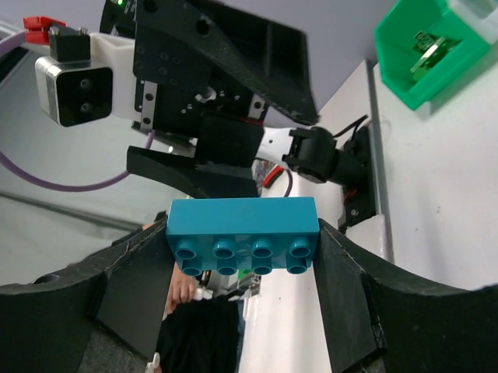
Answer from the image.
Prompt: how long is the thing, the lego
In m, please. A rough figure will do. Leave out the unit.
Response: 0.06

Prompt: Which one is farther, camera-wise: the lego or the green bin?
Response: green bin

